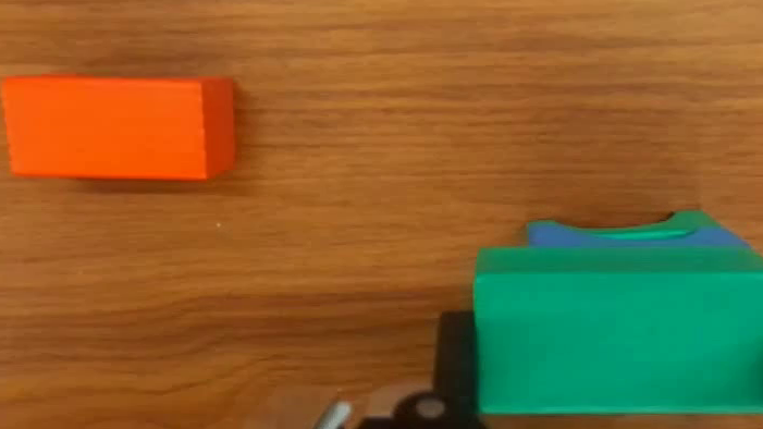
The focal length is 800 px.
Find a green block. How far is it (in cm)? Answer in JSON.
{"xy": [629, 335], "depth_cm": 16.0}
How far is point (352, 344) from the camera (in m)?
0.292
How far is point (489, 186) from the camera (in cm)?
27.5
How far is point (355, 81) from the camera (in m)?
0.266
